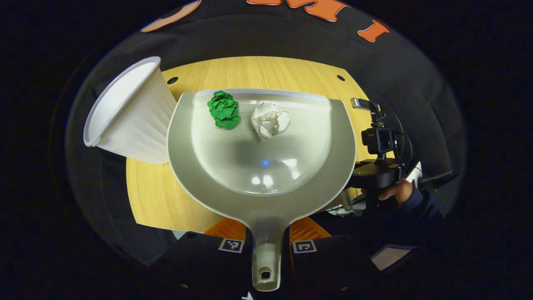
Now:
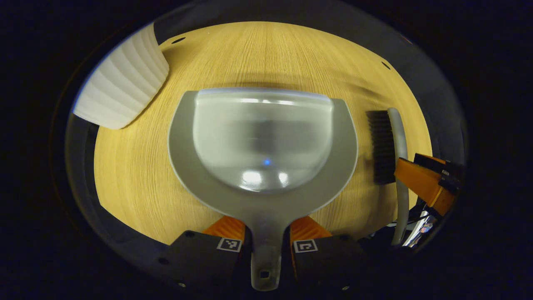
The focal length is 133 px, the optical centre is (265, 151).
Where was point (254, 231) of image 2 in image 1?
on the gripper
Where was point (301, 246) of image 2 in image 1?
on the gripper
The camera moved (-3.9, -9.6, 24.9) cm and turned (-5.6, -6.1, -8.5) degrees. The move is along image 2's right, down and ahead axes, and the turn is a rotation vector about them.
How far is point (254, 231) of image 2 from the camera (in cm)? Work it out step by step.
In image 1: it moves with the camera, so can't triangulate
Estimated depth ≈ 9.0 cm
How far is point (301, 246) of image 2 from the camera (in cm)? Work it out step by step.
In image 1: it moves with the camera, so can't triangulate
Estimated depth ≈ 6.0 cm
